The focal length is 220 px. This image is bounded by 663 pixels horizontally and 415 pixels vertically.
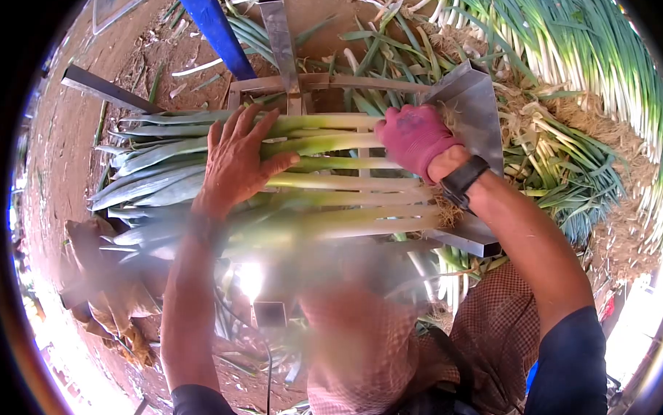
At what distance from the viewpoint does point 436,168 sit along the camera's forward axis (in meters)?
0.243

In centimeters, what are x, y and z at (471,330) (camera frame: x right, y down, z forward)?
(30.6, 27.6, 36.7)

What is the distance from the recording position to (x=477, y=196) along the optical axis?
0.206m

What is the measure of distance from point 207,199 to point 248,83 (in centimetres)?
25.4

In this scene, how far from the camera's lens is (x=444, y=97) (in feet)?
1.109

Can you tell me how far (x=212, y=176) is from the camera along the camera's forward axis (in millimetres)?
250

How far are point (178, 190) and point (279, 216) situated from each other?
175 mm

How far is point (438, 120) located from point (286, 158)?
0.210 metres

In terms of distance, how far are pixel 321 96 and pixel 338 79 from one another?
295mm

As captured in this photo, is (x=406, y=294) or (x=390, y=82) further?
(x=406, y=294)

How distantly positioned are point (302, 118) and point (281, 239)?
206 mm

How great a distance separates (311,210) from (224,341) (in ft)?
2.431

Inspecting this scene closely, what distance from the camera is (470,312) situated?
41.1 cm

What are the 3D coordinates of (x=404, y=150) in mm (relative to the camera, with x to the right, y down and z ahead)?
(90, -72, 263)

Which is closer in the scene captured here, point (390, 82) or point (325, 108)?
point (390, 82)

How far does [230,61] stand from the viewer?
1.194 ft

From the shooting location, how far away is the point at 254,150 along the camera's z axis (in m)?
0.277

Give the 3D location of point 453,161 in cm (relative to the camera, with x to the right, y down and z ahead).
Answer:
(13.9, -5.4, 22.6)

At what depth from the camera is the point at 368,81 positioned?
0.374m

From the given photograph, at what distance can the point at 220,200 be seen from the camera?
0.244 m
